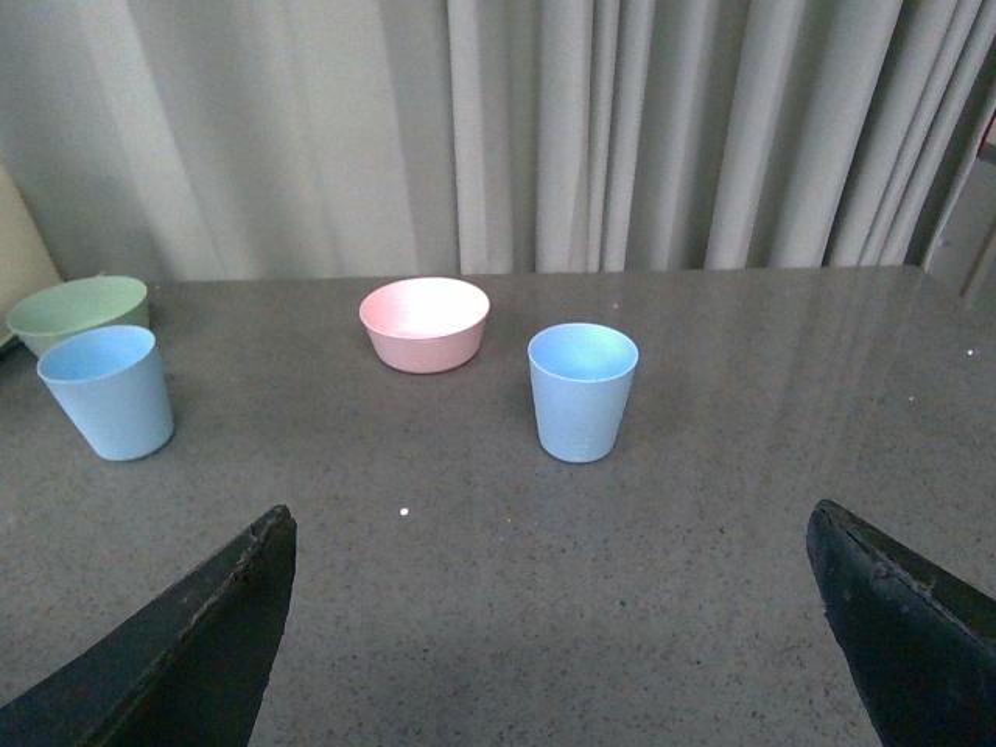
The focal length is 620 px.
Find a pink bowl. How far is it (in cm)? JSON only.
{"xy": [424, 322], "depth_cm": 62.9}
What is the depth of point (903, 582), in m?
0.079
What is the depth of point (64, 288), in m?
0.634
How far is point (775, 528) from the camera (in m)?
0.404
